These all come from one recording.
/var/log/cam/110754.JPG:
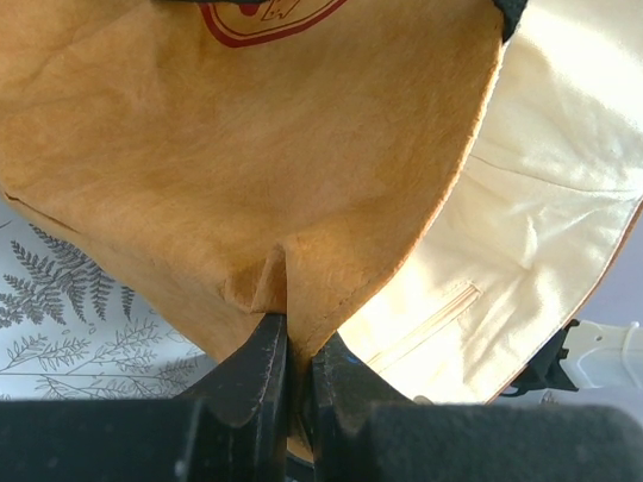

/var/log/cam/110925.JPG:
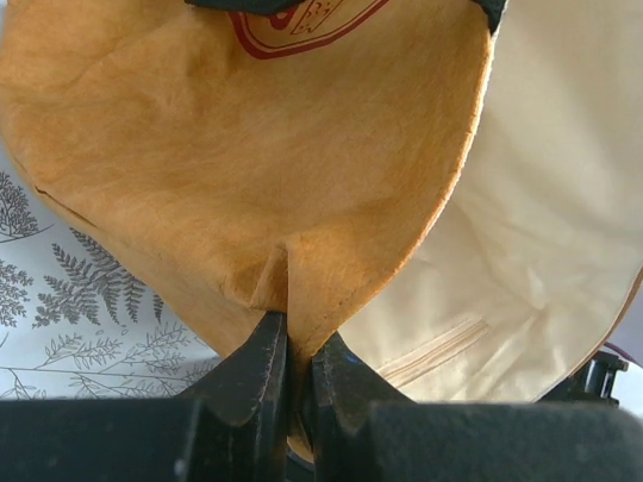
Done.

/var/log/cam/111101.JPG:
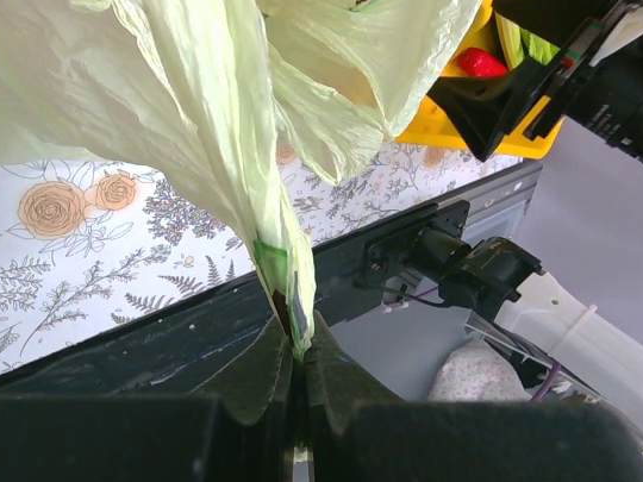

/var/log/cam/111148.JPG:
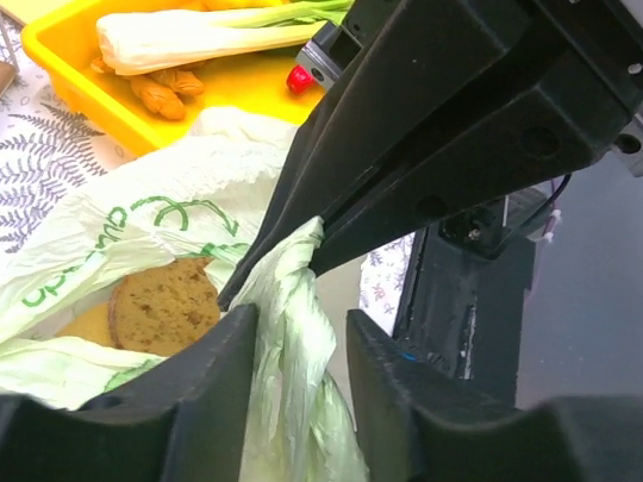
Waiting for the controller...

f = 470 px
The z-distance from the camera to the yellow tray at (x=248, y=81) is 49.1 cm.
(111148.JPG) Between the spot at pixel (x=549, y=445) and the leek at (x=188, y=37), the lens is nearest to the spot at pixel (x=549, y=445).
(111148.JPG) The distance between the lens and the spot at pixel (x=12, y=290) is 17.8 cm.
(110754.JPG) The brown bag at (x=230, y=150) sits 21.7 cm from the camera.
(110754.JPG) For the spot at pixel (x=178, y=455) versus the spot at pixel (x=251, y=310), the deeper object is the spot at pixel (x=251, y=310).
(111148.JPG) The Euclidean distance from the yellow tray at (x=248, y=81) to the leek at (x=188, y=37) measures 8.9 cm.
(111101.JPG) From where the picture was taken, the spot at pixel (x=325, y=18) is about 24.5 cm away.
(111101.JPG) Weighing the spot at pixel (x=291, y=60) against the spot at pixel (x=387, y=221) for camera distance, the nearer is the spot at pixel (x=291, y=60).
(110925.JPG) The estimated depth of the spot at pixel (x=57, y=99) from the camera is 25.0 cm.
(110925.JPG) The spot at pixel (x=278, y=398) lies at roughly 8.5 cm from the camera.
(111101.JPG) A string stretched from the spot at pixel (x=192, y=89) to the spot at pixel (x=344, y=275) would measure 44.4 cm.
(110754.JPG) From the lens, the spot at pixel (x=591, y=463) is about 3.1 cm away.
